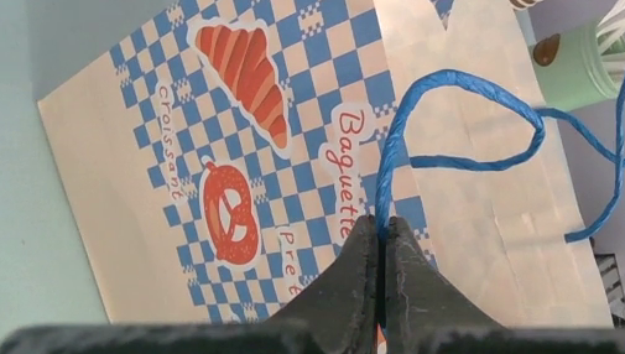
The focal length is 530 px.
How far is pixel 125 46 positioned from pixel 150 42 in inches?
0.92

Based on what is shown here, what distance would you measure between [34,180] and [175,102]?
162 mm

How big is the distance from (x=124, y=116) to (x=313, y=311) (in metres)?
0.254

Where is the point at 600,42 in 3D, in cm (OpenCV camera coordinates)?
(39.2, -18.3, 67.0)

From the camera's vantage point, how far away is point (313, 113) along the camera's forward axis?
21.1 centimetres

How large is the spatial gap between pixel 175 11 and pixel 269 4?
6.2 cm

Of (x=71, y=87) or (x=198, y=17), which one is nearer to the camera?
(x=198, y=17)

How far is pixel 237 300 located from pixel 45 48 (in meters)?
0.244

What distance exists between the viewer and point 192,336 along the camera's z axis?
0.035 meters

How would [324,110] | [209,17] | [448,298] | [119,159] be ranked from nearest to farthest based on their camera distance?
[448,298], [324,110], [209,17], [119,159]

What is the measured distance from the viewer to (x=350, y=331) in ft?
0.242

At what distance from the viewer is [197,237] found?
29.0 cm

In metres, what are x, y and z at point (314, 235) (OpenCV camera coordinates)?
(0.002, 0.025, 0.226)

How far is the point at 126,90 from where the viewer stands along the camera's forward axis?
30.0 centimetres

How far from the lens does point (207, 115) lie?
0.847 feet

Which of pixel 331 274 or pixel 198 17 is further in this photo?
pixel 198 17

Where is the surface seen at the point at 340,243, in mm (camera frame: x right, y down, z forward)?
(12, 27, 215)

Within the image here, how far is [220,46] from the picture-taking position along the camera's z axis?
0.239m

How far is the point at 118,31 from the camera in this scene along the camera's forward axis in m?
0.430

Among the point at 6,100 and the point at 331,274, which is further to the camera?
the point at 6,100

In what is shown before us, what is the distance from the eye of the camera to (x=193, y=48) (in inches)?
9.94

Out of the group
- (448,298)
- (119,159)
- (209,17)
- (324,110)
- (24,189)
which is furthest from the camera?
(24,189)

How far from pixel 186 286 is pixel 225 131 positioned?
0.346ft
